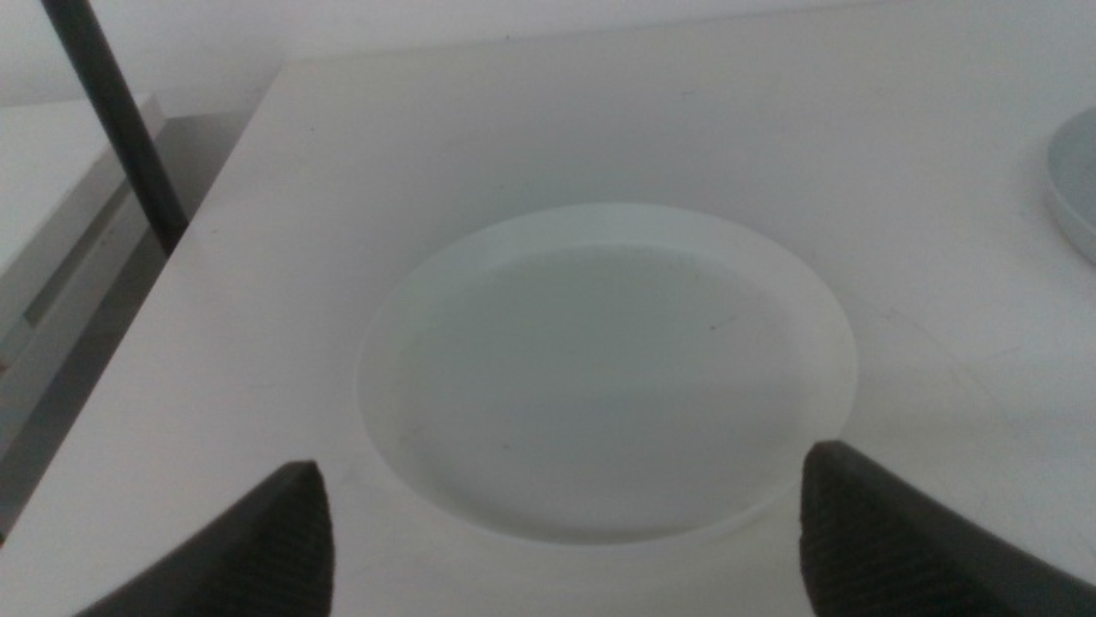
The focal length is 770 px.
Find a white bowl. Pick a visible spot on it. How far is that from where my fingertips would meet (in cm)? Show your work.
Where the fingertips would meet: at (573, 510), depth ≈ 11.9 cm
White bowl: at (608, 367), depth ≈ 30.7 cm
Ahead = object depth - fingertip depth = 30.7 - 11.9 = 18.8 cm
Right of the fingertips ≈ 2.0 cm
Down from the fingertips ≈ -0.8 cm
Distance = √(ahead² + right² + down²) = √(18.8² + 2.0² + (-0.8)²) = 18.9 cm
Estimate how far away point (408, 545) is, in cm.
25.1
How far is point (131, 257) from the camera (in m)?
0.525
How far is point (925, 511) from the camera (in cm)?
9.3
